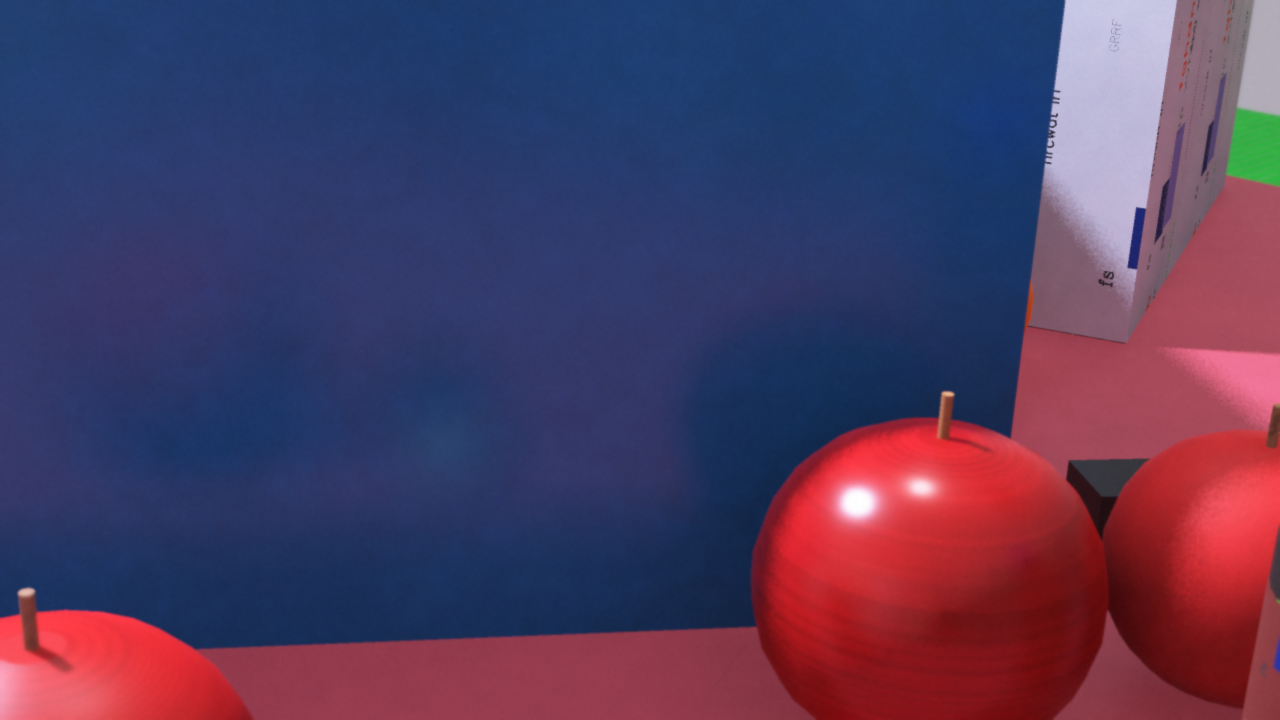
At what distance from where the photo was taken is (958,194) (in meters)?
0.407

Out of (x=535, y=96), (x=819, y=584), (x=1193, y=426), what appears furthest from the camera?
(x=1193, y=426)

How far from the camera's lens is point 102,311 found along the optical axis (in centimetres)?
38.7

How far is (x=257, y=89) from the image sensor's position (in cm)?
37.4

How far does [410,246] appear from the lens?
39.2 centimetres

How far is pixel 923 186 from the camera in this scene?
15.96 inches

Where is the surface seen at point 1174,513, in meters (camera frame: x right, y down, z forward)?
(0.121, 0.035, 0.393)

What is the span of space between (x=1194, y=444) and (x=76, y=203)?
26.2 centimetres

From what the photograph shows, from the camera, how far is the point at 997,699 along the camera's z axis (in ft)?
1.163

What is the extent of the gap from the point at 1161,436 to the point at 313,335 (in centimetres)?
30.5

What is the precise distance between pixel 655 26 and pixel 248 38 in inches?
3.48

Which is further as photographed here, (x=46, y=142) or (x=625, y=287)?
(x=625, y=287)

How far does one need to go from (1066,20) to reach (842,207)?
26.4cm

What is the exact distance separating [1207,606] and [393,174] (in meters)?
0.205

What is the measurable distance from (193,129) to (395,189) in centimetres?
4.5

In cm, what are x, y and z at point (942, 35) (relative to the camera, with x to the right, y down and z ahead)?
(6.9, -7.4, 39.3)

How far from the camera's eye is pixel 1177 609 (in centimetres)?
39.0

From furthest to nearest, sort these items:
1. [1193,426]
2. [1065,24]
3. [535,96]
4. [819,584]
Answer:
1. [1065,24]
2. [1193,426]
3. [535,96]
4. [819,584]

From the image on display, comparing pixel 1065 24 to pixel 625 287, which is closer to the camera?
pixel 625 287

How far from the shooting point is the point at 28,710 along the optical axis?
0.269 m

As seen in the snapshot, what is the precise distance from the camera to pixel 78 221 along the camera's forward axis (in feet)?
1.243

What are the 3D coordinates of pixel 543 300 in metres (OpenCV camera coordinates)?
(-0.022, -0.014, 0.401)

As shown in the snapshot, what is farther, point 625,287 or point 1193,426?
point 1193,426
